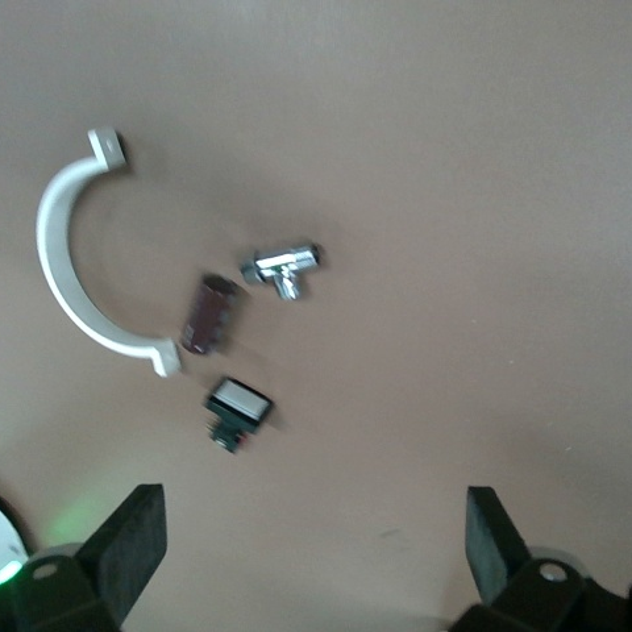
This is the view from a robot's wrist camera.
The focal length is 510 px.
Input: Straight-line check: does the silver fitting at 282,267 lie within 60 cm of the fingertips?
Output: Yep.
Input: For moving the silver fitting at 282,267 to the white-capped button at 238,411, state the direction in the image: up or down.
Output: down
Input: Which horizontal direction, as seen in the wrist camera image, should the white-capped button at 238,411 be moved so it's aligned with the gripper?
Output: right
